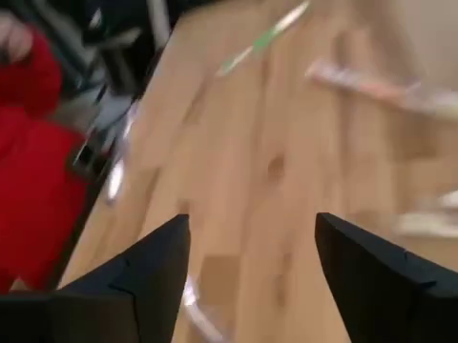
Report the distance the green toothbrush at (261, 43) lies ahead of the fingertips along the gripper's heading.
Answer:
Measured along the approach axis, the fingertips are short of the green toothbrush at (261, 43) by 42.7 centimetres.
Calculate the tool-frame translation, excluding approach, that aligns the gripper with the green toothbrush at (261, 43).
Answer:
The sideways and vertical offset from the gripper's axis to the green toothbrush at (261, 43) is 4.1 centimetres to the right and 7.3 centimetres up.
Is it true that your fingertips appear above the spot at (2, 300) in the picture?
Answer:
Yes.
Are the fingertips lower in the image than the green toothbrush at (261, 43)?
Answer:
Yes.
